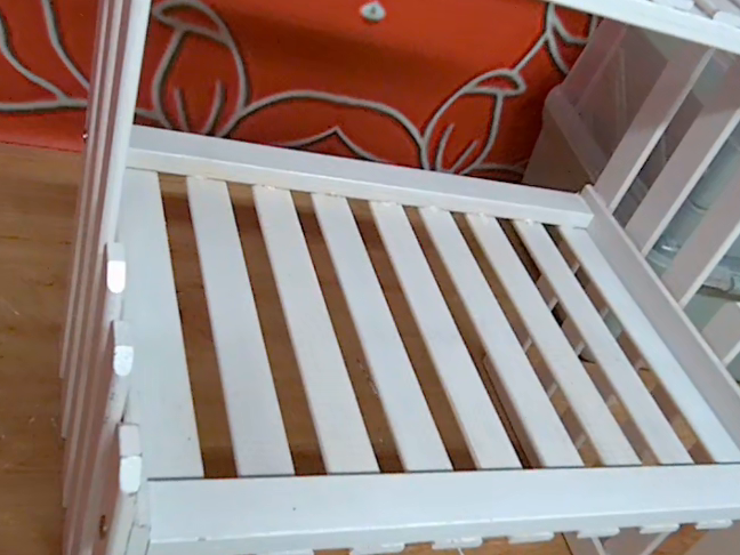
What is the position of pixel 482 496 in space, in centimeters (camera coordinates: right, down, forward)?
(3.9, 7.2, 26.3)

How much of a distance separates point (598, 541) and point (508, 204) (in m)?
0.189

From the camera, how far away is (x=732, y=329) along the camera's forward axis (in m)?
0.373

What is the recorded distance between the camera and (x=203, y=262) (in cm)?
32.1

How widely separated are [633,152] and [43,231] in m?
0.369

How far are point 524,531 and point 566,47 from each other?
1.676 feet

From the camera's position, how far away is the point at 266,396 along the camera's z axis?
10.83 inches

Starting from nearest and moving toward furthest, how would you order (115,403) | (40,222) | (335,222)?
(115,403) < (335,222) < (40,222)

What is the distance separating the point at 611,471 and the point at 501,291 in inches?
5.26

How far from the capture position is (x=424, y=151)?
706mm

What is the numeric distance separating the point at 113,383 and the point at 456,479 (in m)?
0.120

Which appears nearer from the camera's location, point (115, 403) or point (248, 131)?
point (115, 403)

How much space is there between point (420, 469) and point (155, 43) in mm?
417

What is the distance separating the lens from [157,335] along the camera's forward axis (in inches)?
10.94

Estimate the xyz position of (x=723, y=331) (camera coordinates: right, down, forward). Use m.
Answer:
(0.173, 0.026, 0.378)

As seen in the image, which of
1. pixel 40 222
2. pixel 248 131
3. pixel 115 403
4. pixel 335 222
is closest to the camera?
pixel 115 403

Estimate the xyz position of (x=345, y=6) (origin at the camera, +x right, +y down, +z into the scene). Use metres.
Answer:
(-0.019, -0.192, 0.603)

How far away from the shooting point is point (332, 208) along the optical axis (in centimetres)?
39.0

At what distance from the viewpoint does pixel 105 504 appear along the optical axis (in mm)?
216

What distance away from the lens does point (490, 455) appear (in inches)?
11.57

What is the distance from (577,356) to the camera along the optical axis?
14.37 inches

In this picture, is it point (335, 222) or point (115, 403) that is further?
point (335, 222)
